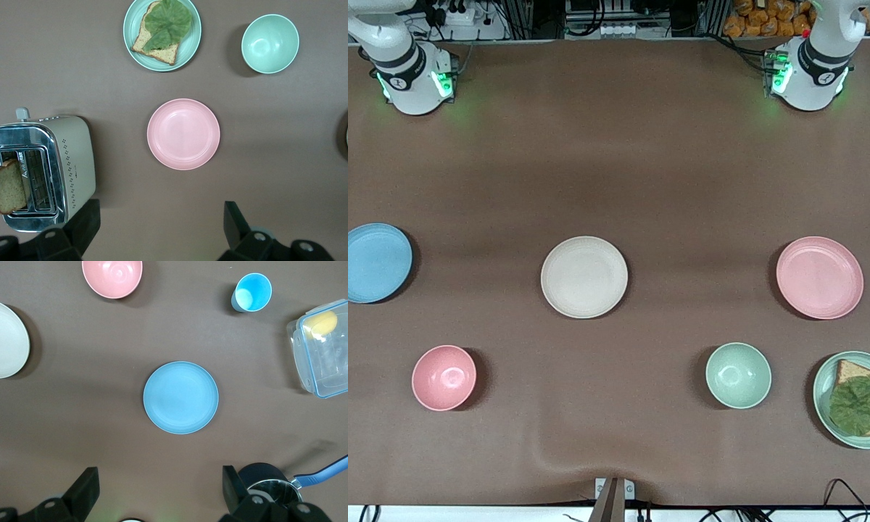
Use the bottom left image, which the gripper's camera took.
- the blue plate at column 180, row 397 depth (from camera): 58.1 cm
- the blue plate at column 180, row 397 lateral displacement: 3.0 cm to the right
